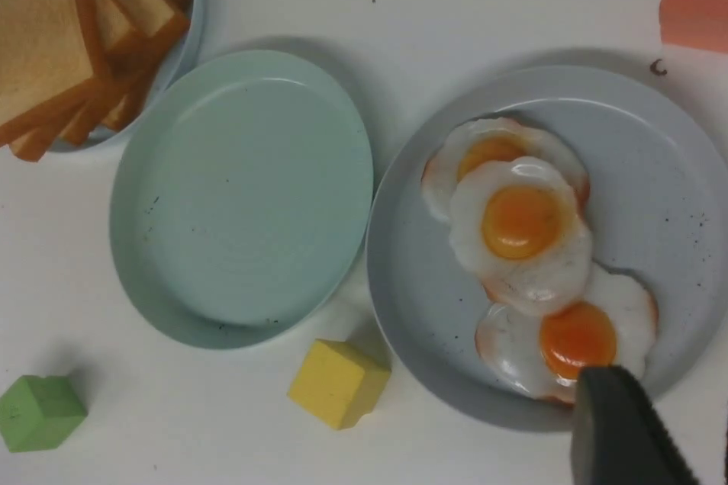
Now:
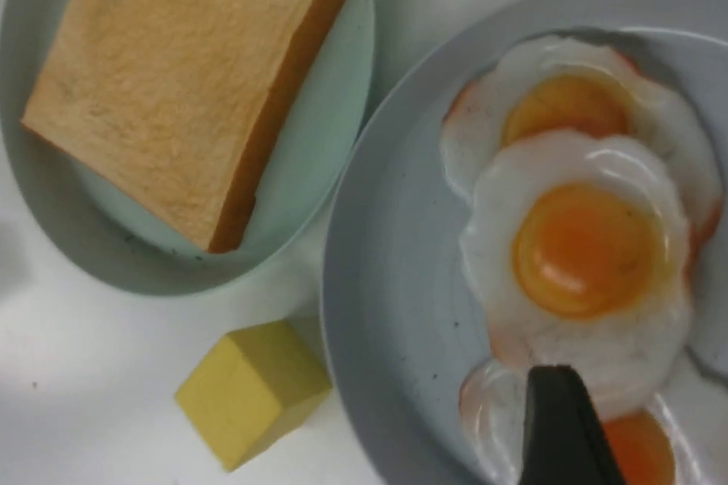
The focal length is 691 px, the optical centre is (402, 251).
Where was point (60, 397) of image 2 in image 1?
[178, 468]
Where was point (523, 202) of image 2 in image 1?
[480, 204]
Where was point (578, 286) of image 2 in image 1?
[525, 241]
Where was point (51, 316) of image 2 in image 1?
[163, 408]
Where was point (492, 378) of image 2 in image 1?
[493, 316]
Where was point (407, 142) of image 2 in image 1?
[402, 201]
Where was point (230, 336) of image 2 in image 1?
[318, 340]
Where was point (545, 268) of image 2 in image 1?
[503, 237]
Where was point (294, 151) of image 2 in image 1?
[330, 232]
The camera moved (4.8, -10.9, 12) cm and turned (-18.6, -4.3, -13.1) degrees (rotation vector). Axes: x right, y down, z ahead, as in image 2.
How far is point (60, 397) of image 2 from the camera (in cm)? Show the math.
In image 1: (178, 468)
Lens distortion: small
With the camera's turn undone = (178, 468) rotated by (18.6, 4.3, 13.1) degrees = (225, 190)
Parallax in y = 190 − 397 = -207 px
Pixels from centre = 190 − 251 = -61 px
Depth = (focal length × move down − pixels from centre × move ahead) ÷ parallax = (691 × (-10.9) − (-61) × 12) ÷ (-207) = (-7531.9 − (-732)) ÷ (-207) = -6799.9 ÷ (-207) = 32.8 cm
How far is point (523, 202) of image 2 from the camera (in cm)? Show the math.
In image 1: (480, 204)
Lens distortion: small
With the camera's turn undone = (480, 204) rotated by (18.6, 4.3, 13.1) degrees = (578, -7)
Parallax in y = -7 − 202 = -209 px
Pixels from centre = -7 − 251 = -258 px
Depth = (focal length × move down − pixels from centre × move ahead) ÷ parallax = (691 × (-10.9) − (-258) × 12) ÷ (-209) = (-7531.9 − (-3096)) ÷ (-209) = -4435.9 ÷ (-209) = 21.2 cm
